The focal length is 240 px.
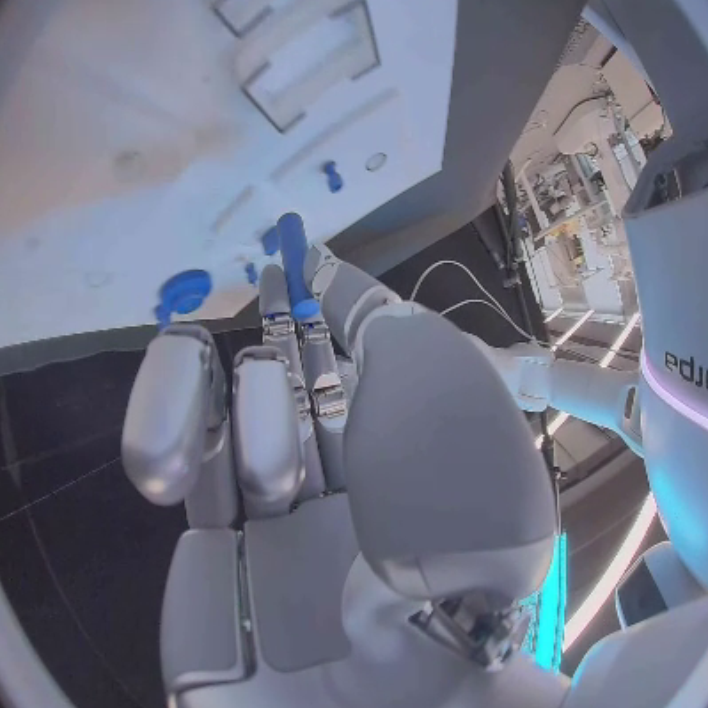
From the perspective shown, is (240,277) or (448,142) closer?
(448,142)

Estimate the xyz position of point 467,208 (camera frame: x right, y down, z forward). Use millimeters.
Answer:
(266, -277, 491)

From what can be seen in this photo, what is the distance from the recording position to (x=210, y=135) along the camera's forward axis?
0.109 m

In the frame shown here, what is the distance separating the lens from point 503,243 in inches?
25.65

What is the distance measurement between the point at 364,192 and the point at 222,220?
0.518 ft

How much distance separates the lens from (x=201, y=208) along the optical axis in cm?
15.8

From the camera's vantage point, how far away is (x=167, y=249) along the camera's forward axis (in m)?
0.172

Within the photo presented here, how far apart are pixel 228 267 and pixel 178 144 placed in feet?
0.548

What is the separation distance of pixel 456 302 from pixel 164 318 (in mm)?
698

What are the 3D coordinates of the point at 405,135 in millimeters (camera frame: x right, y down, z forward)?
(47, -168, 191)

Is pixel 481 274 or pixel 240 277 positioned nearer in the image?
pixel 240 277

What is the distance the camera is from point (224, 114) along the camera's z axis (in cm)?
10.2

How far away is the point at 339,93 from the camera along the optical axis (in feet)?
0.402

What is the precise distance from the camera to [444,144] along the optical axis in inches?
8.94

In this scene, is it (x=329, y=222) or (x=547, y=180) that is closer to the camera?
(x=329, y=222)

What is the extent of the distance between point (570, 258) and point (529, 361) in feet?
10.983

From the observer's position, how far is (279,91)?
91 millimetres

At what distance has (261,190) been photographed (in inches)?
6.93

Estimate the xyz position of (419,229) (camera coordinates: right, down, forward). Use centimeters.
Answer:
(14.5, -22.3, 49.8)

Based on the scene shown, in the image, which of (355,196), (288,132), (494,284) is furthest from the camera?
(494,284)

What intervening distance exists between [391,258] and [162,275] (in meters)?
0.524

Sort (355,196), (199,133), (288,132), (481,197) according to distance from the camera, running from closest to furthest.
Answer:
(199,133)
(288,132)
(355,196)
(481,197)

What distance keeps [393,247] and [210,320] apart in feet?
1.304
